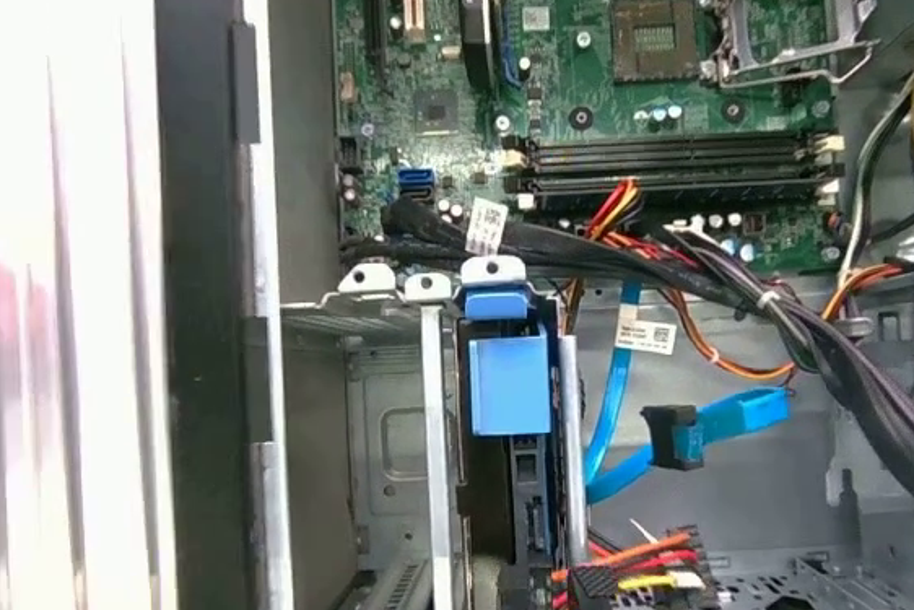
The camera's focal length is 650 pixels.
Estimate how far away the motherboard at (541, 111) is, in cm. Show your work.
Actual size ≈ 24.3 cm
Opposite edges: (337, 111), (833, 111)
Size in the image = 833 - 337 = 496 px
Depth = focal length · actual size / size in the image = 650 · 24.3 / 496 = 31.8 cm
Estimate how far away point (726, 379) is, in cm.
32.7
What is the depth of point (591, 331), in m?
0.330
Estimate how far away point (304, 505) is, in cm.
24.3
